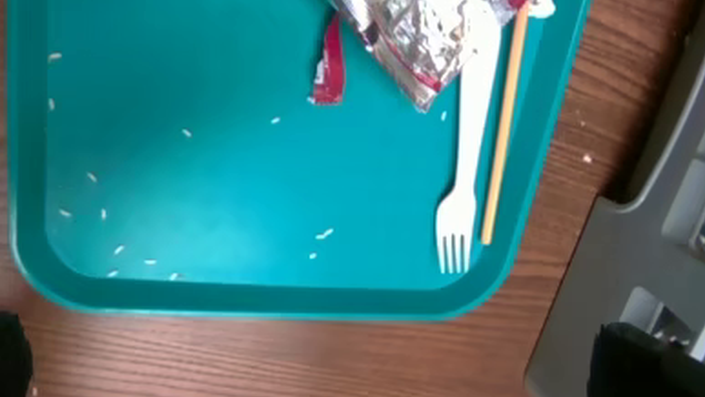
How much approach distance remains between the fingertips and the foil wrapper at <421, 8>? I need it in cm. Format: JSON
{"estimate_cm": 21.7}

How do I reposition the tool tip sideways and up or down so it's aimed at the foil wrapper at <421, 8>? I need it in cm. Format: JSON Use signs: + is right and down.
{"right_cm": 5.4, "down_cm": -0.1}

